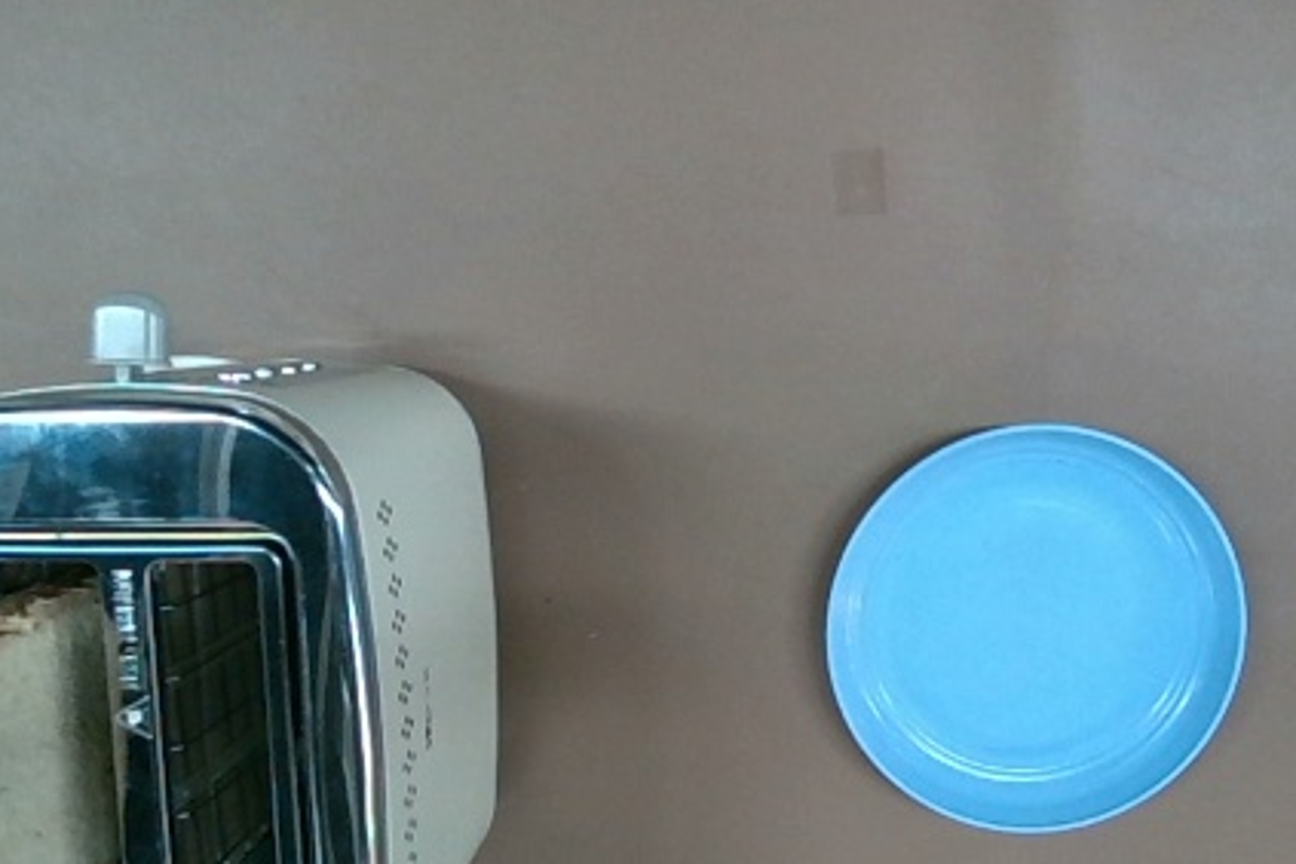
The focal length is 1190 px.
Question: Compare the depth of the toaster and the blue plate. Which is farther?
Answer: blue plate

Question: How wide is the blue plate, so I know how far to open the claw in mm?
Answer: 198

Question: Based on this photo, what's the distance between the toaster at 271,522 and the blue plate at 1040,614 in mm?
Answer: 346

